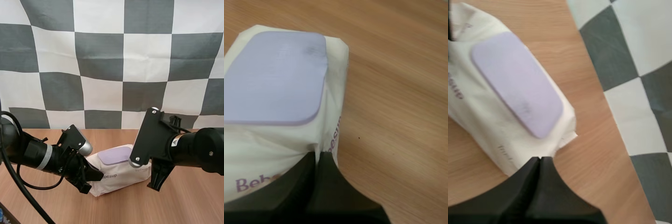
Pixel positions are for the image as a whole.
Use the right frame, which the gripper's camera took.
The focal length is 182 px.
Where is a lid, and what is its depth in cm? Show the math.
Pixel: (517, 81)
Edge pixels: (486, 39), (554, 124)
Apparent size = √((554 - 486)² + (124 - 39)²) = 109 px
True size ≈ 11.6 cm
Distance = focal length · true size / apparent size = 182 · 11.6 / 109 = 19.4 cm
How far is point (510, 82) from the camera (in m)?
0.187
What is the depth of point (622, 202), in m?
0.359
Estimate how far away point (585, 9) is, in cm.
39.2
